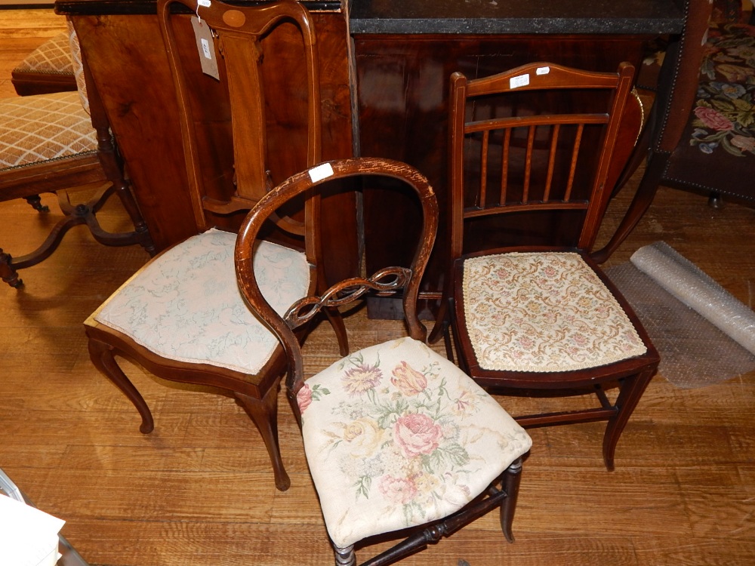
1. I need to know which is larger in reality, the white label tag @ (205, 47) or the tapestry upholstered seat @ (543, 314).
the tapestry upholstered seat
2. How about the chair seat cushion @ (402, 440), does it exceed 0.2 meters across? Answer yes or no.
yes
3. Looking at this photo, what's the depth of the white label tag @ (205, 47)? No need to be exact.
1.6 meters
